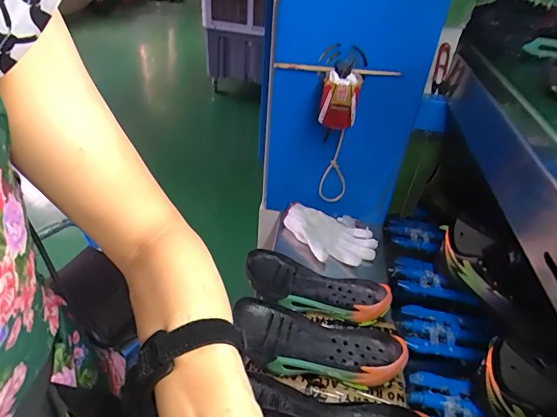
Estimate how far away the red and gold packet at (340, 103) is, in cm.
72.4
